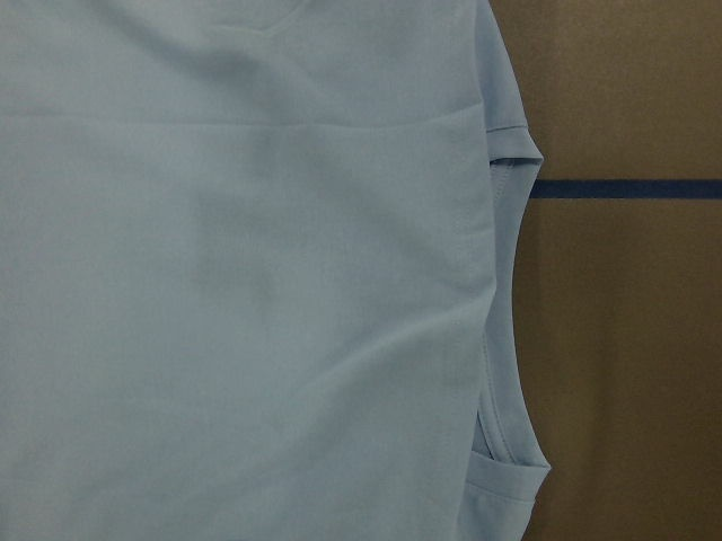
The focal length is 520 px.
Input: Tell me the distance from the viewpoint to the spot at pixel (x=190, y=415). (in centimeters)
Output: 30.7 centimeters or so.
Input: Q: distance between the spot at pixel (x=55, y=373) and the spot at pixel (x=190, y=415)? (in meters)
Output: Looks like 0.096 meters.
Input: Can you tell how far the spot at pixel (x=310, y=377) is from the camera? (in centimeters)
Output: Depth: 29.5 centimeters.
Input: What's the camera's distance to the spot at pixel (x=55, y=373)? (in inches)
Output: Approximately 12.9 inches.
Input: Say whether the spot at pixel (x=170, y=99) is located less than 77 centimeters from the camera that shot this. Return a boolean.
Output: true
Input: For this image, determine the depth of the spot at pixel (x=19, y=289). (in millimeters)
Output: Its depth is about 338 millimeters.
